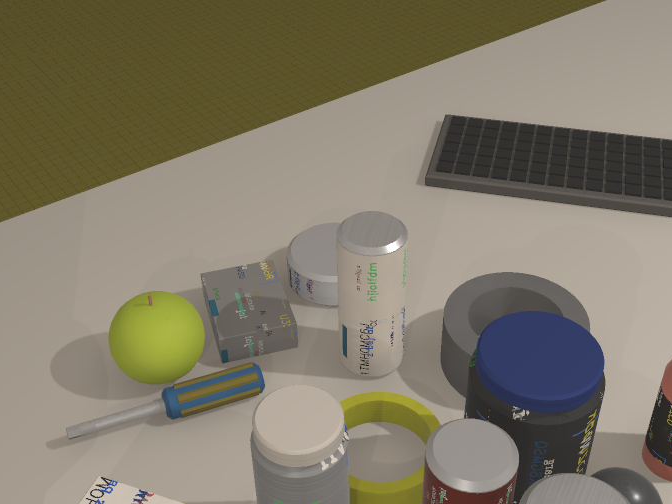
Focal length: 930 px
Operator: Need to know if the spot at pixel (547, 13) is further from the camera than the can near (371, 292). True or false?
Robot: True.
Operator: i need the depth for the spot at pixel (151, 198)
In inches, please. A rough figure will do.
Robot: 38 inches.
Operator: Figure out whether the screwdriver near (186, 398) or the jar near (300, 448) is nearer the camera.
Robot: The jar.
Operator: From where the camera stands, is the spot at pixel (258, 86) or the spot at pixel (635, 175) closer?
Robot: The spot at pixel (635, 175).
